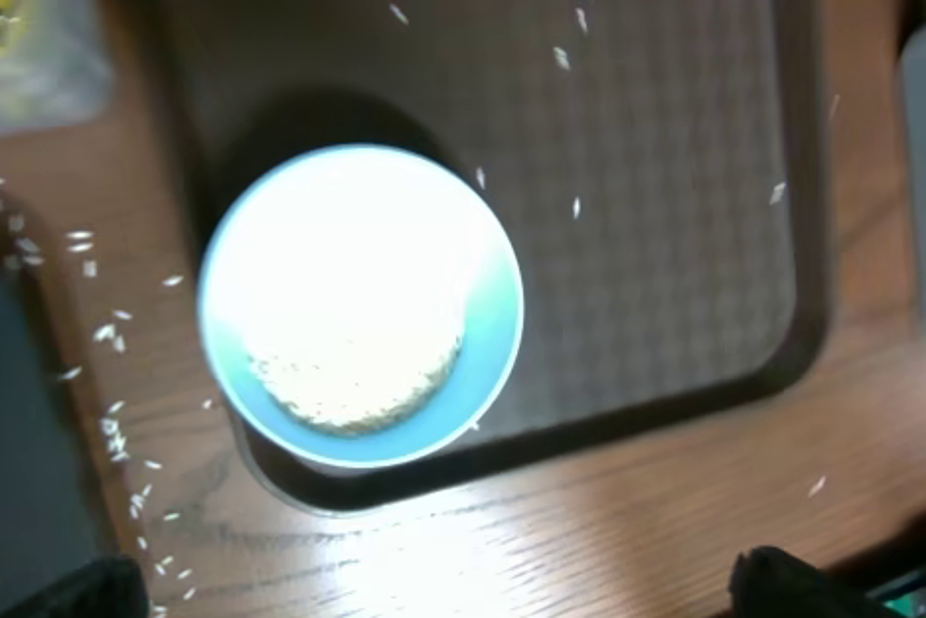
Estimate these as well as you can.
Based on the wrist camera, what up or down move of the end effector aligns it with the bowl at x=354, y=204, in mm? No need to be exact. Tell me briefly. Roughly 15 millimeters up.
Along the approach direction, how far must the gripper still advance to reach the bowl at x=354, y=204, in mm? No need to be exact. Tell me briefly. Approximately 180 millimeters.
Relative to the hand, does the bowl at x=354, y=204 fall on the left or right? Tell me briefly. Left, judging by the image.
